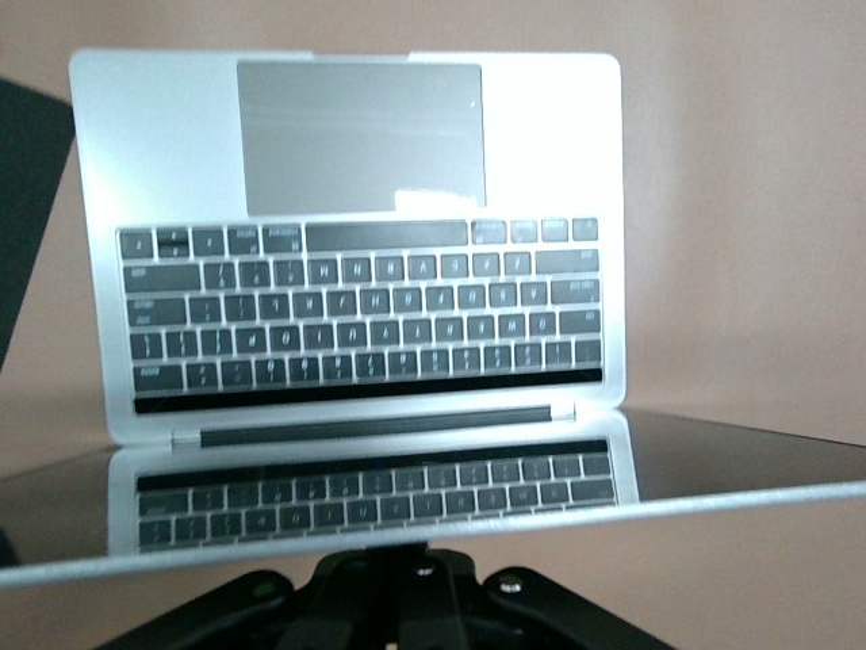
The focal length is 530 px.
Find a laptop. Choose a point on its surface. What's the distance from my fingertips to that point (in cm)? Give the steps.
Where the fingertips would meet: pixel (404, 529), depth ≈ 16.4 cm
Laptop: pixel (356, 256), depth ≈ 29.7 cm
Ahead = object depth − fingertip depth = 29.7 − 16.4 = 13.3 cm
Right of the fingertips ≈ -3.5 cm
Down from the fingertips ≈ -10.4 cm
Distance = √(ahead² + right² + down²) = √(13.3² + (-3.5)² + (-10.4)²) = 17.2 cm
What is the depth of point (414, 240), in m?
0.30
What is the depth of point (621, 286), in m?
0.32
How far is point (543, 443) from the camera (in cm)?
31.1
